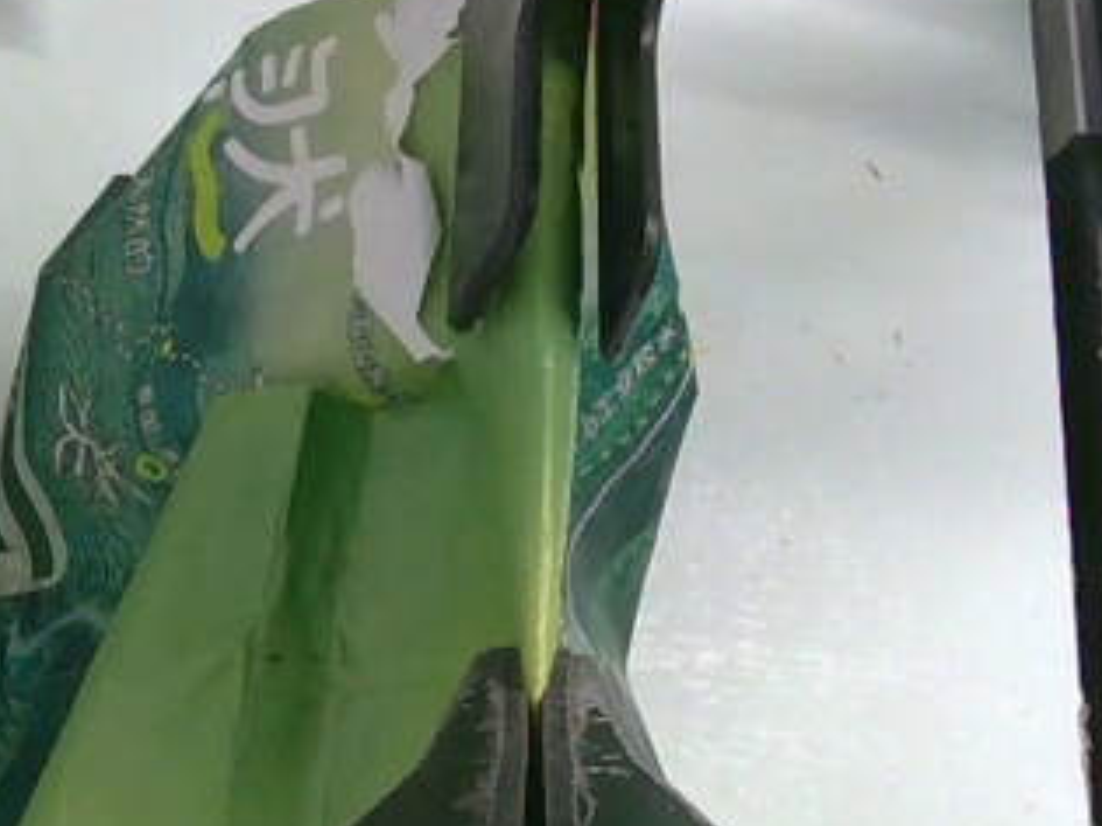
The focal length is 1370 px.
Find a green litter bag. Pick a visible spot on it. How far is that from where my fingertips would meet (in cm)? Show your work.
Where the fingertips would meet: pixel (537, 653), depth: about 14.9 cm
Green litter bag: pixel (274, 498), depth: about 17.6 cm
Ahead = object depth - fingertip depth = 17.6 - 14.9 = 2.7 cm
Right of the fingertips: about -3.4 cm
Down from the fingertips: about -1.7 cm
Total distance = sqrt(ahead^2 + right^2 + down^2) = sqrt(2.7^2 + (-3.4)^2 + (-1.7)^2) = 4.7 cm
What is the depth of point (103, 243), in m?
0.22
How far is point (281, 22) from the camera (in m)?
0.21
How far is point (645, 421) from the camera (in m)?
0.25
